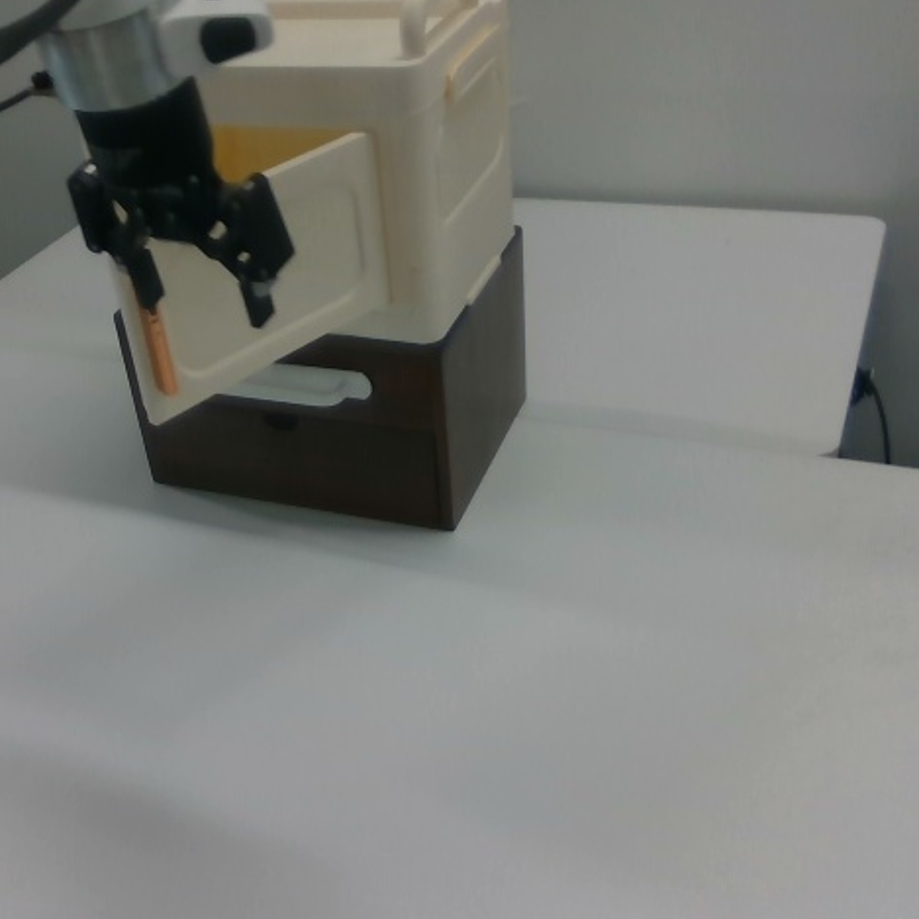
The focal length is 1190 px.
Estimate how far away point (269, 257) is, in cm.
72.8
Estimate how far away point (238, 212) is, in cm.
71.2
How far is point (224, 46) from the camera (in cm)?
66.9
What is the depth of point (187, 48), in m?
0.66
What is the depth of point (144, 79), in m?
0.66
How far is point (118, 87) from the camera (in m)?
0.66
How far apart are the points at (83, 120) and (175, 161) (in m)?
0.06
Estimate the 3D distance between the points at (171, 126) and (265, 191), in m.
0.07
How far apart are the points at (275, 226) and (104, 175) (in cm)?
10.7
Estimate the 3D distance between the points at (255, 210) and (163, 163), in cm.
6.1
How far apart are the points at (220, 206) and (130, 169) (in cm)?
6.8
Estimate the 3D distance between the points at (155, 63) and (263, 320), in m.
0.19
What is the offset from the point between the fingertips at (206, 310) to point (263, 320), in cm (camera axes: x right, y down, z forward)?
3.9, 1.0, -2.8
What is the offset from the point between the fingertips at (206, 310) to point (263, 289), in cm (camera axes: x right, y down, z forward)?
4.0, -0.8, -4.8
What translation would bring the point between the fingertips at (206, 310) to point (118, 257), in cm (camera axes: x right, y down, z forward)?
-5.8, -3.4, -1.2
